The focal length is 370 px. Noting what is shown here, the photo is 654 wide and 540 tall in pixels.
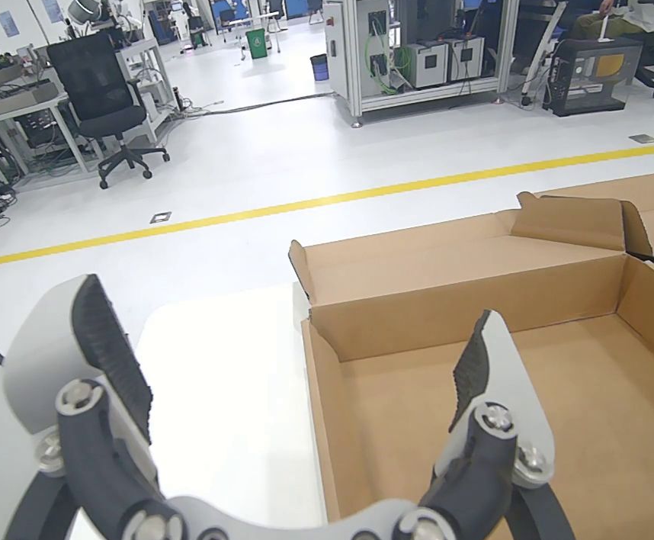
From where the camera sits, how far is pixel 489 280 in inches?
14.21

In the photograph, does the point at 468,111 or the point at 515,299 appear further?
the point at 468,111

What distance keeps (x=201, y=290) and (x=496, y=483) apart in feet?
5.370

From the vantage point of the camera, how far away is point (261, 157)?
2722mm

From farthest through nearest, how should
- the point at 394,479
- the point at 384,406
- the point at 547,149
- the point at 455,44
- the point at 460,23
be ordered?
the point at 460,23 → the point at 455,44 → the point at 547,149 → the point at 384,406 → the point at 394,479

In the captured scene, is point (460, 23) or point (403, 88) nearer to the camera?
point (403, 88)

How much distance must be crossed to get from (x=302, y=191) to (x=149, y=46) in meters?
2.663

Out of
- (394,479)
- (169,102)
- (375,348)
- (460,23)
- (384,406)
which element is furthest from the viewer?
(169,102)

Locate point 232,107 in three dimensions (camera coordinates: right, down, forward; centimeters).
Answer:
(-99.3, -170.0, 382.0)

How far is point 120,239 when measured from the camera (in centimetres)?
203.7

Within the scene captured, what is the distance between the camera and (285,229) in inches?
75.14

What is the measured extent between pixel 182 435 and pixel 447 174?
2.174 meters

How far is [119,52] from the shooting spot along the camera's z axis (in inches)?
107.28

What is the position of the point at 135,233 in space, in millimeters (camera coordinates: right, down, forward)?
(-1141, -221, 2080)

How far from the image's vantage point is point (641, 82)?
3077 millimetres

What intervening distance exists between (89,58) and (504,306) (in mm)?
3289

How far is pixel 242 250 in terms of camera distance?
1812mm

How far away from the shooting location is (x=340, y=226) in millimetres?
1877

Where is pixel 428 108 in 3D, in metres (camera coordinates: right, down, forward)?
(0.803, -1.277, 3.041)

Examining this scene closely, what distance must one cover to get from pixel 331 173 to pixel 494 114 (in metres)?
1.360

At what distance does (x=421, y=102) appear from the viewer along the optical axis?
3199 mm

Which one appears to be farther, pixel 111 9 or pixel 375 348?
pixel 111 9

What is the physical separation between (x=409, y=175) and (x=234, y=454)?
2120 millimetres
